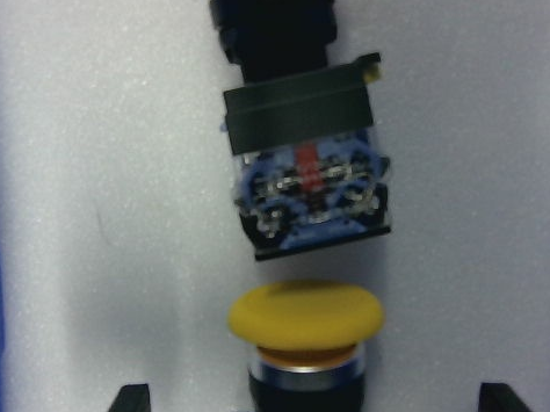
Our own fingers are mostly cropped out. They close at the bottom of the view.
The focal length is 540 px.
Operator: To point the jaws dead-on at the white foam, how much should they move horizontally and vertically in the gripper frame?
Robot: Slide 5.6 centimetres to the left and 4.3 centimetres up.
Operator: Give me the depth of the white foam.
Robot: 15.4 centimetres from the camera.
